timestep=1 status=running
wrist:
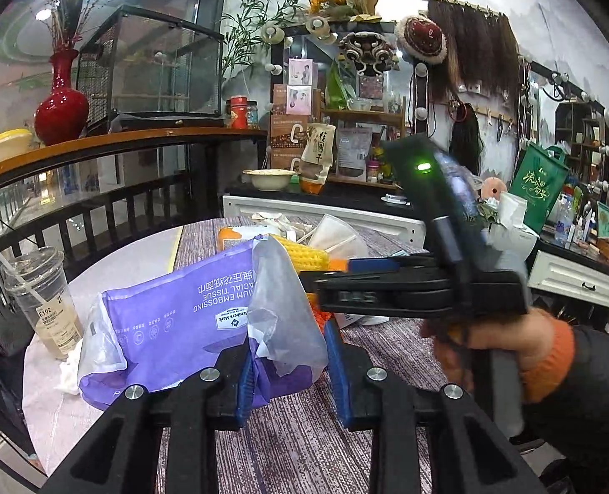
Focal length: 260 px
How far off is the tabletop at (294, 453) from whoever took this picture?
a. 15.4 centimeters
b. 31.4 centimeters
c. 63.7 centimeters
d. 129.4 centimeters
a.
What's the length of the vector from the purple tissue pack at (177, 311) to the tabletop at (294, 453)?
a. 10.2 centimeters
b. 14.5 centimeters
b.
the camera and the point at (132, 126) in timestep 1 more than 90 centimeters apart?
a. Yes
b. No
b.
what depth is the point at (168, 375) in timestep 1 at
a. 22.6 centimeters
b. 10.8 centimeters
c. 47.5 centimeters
b.
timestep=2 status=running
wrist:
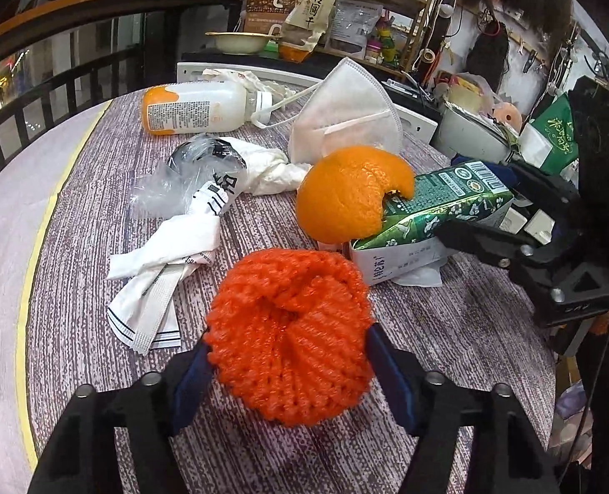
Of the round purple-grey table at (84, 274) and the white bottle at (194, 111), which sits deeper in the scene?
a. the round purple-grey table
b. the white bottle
b.
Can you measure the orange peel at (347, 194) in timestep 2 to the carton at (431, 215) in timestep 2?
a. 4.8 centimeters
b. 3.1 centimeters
a.
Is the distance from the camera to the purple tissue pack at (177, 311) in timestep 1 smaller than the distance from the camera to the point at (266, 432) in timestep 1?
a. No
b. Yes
b.
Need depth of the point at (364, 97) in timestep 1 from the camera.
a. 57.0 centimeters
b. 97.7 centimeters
b.
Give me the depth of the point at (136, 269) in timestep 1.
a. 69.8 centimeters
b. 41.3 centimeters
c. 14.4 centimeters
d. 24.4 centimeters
b.
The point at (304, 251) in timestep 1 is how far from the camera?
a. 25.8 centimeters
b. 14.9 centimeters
a.
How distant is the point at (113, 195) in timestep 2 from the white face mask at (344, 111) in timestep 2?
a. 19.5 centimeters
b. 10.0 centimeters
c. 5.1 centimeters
a.
